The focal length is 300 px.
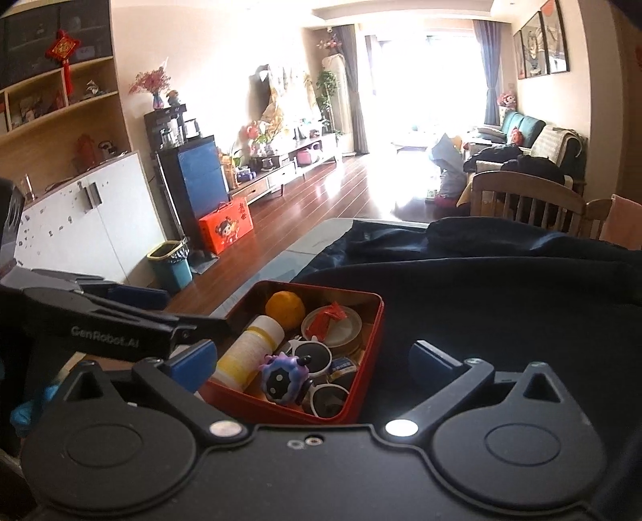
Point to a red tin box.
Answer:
(373,321)

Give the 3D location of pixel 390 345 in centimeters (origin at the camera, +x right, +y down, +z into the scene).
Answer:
(9.7, 9.2, 37.5)

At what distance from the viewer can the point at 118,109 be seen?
4.778ft

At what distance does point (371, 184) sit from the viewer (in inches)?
133.56

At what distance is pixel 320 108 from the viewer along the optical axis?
3974 mm

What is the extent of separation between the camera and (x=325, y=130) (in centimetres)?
414.2

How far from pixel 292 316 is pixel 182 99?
258.1cm

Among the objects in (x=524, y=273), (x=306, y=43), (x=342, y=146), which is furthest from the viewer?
(x=342, y=146)

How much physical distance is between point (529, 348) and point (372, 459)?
0.385 meters

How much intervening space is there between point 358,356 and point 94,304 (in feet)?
0.974

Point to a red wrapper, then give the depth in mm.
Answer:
(321, 325), 358 mm

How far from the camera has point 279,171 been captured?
3.120 metres

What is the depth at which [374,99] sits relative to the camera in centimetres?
411.1

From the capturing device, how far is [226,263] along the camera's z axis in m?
2.189

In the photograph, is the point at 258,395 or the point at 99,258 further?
the point at 99,258

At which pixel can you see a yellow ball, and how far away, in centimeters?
(285, 307), 38.2 centimeters

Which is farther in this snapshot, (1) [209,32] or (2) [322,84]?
(2) [322,84]

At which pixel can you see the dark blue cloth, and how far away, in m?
(502,289), 0.399 m

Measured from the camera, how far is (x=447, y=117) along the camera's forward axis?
3844mm

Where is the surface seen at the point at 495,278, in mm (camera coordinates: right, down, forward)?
(277, 5, 404)

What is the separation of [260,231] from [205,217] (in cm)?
55.9
